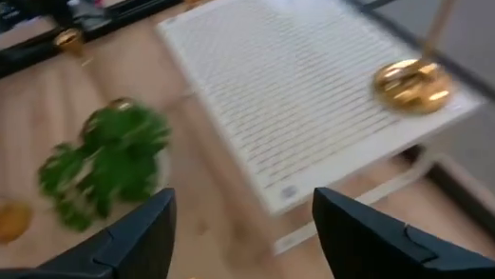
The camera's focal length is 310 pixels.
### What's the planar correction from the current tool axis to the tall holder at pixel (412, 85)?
Right: 6.3 inches, up: 0.6 inches.

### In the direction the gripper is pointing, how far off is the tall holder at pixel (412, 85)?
7.4 inches.

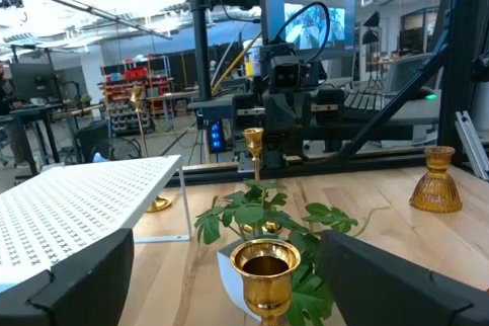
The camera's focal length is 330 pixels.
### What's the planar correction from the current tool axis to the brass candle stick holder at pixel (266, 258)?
Right: 0.9 inches, down: 1.4 inches.

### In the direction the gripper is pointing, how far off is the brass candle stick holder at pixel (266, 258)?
1.8 inches.

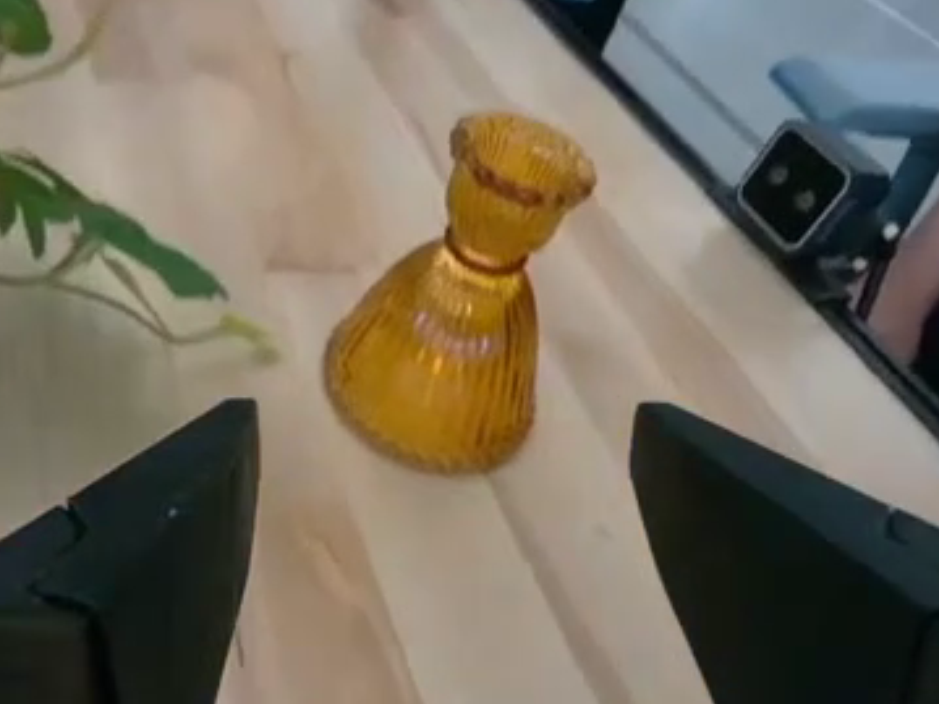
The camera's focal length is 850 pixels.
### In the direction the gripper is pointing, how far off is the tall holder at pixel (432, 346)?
4.9 inches.

